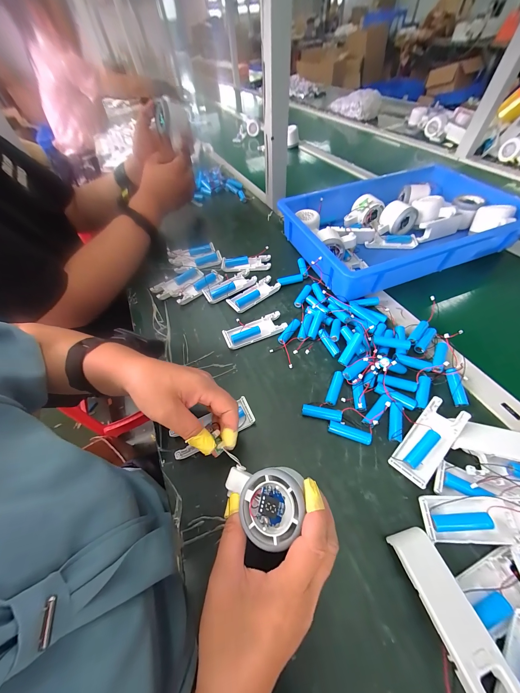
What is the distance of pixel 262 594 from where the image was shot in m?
0.163

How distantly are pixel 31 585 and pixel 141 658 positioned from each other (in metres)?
0.107

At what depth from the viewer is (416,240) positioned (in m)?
0.489

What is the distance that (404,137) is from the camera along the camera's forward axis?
850 mm

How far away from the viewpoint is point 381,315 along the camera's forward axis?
1.268 ft

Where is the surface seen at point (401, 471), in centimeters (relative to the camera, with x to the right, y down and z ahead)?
(16.1, 14.2, 26.3)

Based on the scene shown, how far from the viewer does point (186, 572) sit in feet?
0.757

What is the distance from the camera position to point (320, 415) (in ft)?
0.995

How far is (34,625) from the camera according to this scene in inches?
5.60

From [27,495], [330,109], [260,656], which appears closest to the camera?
[260,656]

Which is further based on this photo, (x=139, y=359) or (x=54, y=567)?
(x=139, y=359)

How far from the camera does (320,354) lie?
0.367 metres

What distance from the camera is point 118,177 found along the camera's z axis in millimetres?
575

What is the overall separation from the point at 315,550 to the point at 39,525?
0.675 ft

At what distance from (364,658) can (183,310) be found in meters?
0.486

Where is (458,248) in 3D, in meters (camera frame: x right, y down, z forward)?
(0.332, -0.163, 0.388)

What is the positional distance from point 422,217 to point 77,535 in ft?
2.346

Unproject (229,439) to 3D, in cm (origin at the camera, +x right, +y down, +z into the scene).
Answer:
(-3.1, 9.6, 24.0)

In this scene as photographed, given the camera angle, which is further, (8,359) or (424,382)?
(424,382)

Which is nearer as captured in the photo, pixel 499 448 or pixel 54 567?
pixel 54 567

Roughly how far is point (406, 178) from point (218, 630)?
0.812m

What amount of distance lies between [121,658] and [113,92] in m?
1.644

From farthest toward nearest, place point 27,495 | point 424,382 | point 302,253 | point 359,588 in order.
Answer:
point 302,253 > point 424,382 > point 359,588 > point 27,495
